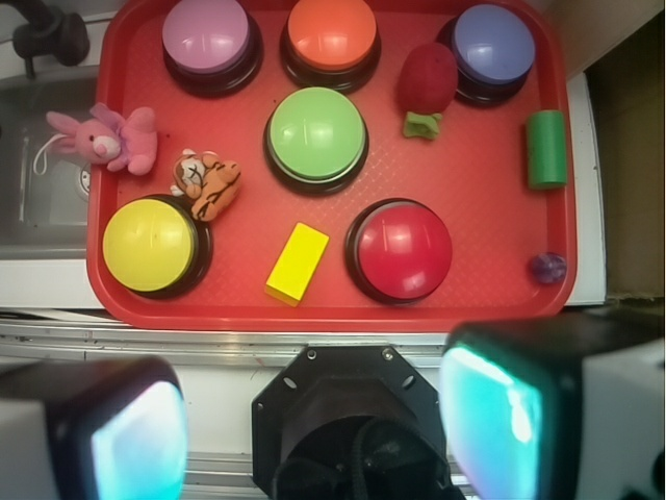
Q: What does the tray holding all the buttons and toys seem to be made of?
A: Plastic
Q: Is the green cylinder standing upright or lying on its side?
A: Lying on its side
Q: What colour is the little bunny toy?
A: Pink
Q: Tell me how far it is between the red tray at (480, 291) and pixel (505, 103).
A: About 0.182 m
